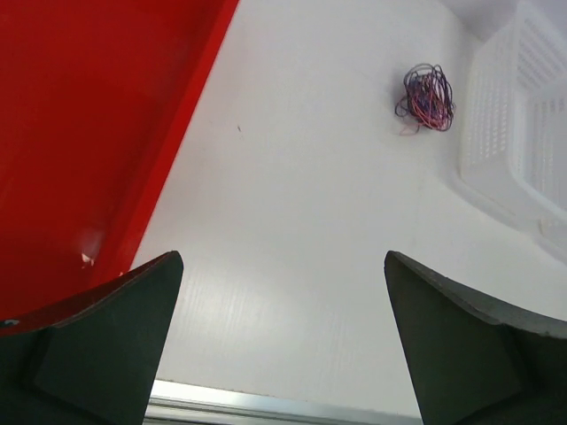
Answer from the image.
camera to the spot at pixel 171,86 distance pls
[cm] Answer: 36.0
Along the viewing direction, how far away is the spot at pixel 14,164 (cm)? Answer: 28.8
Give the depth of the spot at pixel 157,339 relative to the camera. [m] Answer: 0.120
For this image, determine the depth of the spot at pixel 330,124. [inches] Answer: 18.1
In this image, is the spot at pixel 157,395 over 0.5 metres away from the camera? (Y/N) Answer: N
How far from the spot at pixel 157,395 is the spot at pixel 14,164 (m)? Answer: 0.244
